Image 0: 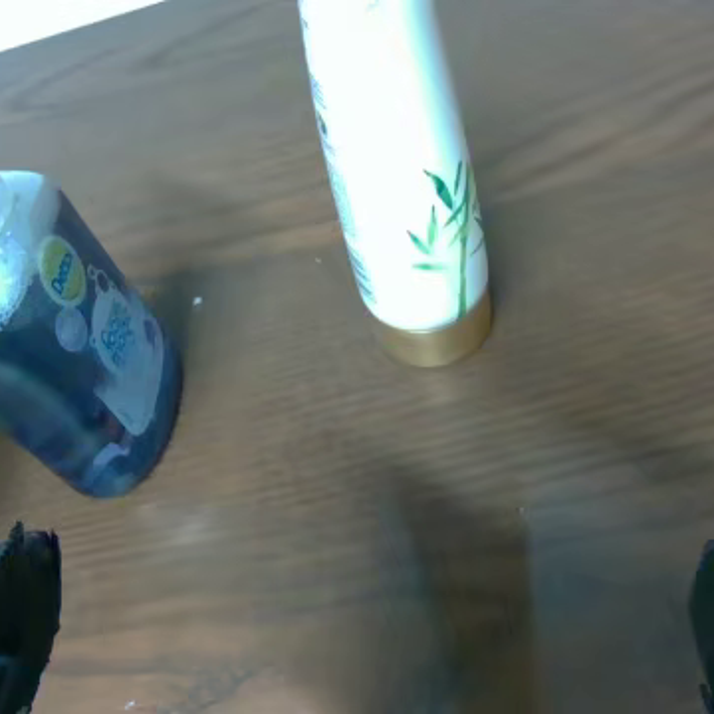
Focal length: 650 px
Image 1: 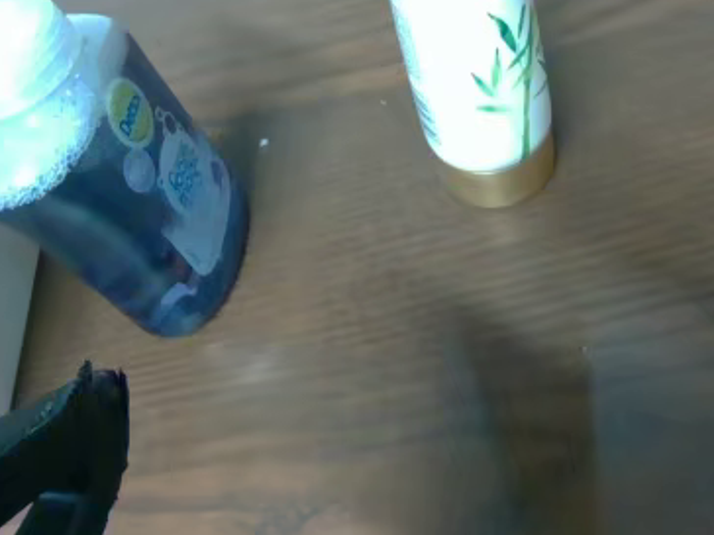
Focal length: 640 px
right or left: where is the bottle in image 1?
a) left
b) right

a)

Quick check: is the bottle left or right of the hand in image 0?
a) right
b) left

b)

